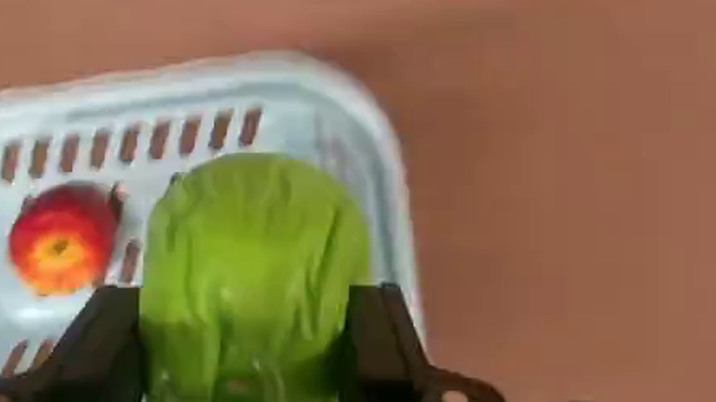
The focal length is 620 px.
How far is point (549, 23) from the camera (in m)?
0.427
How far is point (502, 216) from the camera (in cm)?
46.1
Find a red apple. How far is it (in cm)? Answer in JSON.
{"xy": [61, 237], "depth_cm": 39.6}
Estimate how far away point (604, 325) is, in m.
0.486
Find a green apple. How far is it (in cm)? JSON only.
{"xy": [250, 285], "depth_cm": 12.3}
